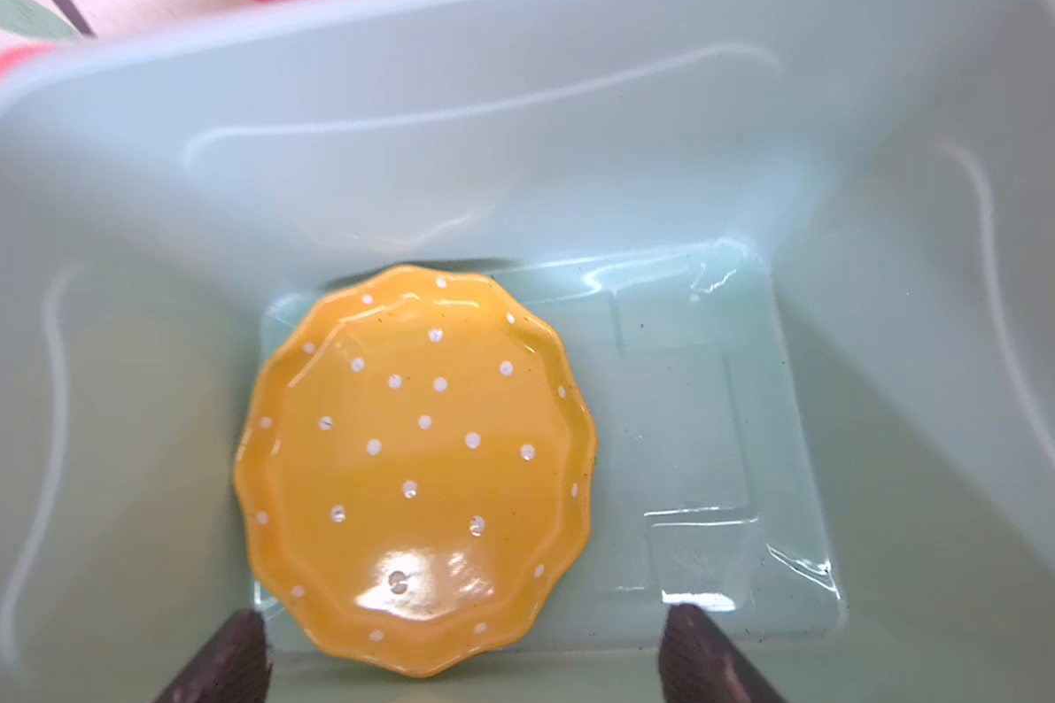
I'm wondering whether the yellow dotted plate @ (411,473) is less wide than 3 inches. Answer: no
